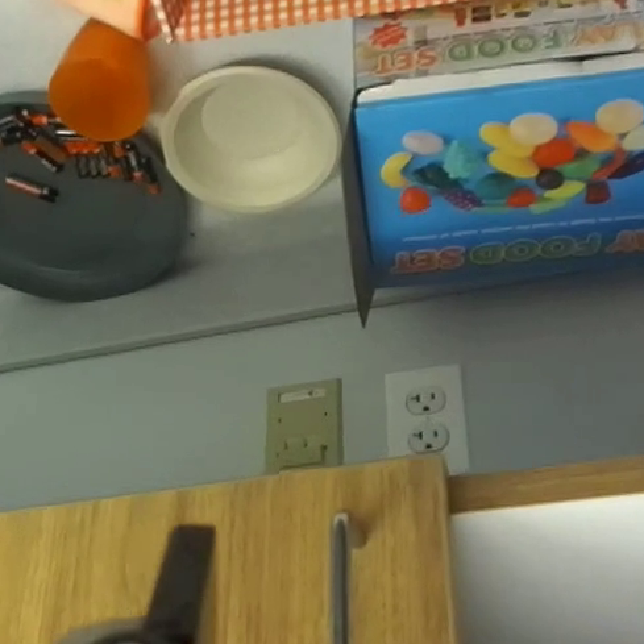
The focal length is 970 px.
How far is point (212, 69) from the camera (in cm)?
80.6
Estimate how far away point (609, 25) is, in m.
0.630
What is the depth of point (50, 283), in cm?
99.4
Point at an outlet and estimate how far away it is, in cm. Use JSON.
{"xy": [422, 391], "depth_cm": 84.0}
